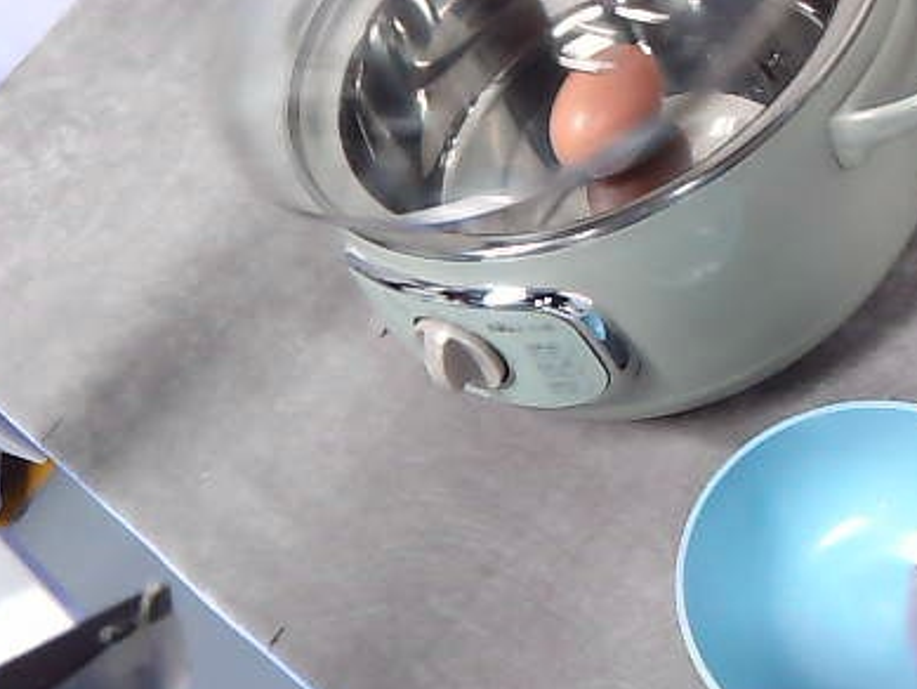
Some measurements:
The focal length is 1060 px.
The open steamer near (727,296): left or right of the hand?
Right
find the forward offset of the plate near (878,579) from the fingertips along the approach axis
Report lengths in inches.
Around 8 inches
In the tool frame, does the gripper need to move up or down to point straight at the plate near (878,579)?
Down
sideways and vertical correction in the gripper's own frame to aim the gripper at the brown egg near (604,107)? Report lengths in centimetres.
2 centimetres right and 3 centimetres up
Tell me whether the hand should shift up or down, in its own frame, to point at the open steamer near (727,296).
Down
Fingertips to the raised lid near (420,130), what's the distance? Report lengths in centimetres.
Around 38 centimetres
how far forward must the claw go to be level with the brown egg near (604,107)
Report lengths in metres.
Around 0.33 metres
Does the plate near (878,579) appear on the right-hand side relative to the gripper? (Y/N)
Y
